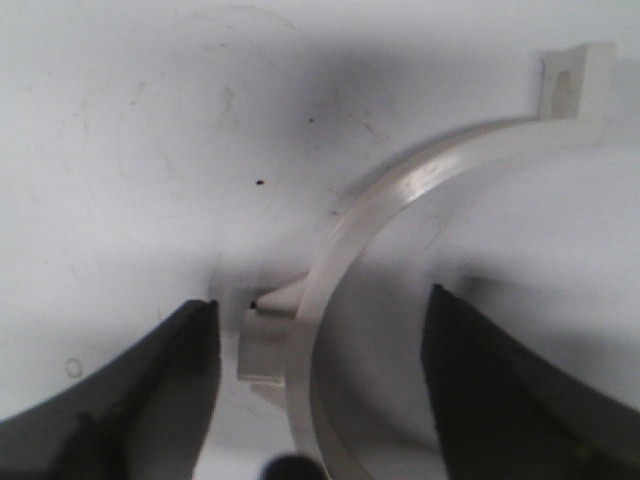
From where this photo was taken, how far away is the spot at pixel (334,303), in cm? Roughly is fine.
approx. 13 cm
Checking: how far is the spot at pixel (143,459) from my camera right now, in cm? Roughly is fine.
approx. 8 cm
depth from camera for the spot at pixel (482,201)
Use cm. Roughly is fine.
approx. 13 cm
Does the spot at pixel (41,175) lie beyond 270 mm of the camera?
no
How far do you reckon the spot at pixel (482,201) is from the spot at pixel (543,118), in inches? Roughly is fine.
approx. 1 in
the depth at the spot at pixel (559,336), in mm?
approx. 131 mm
